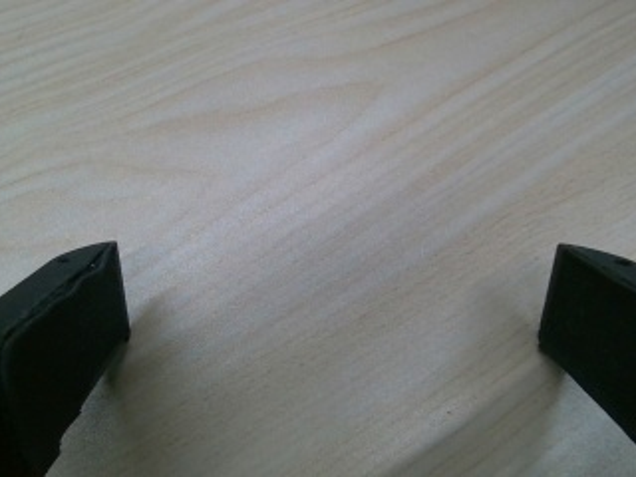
The distance between the camera and the surface at (227, 28) comes out to 14.0 cm.
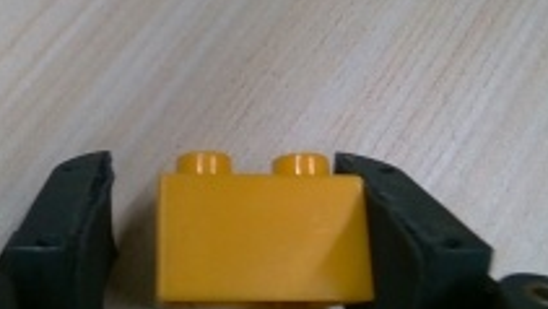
The distance between the camera and the surface at (281, 131) comes out to 12.5 cm.
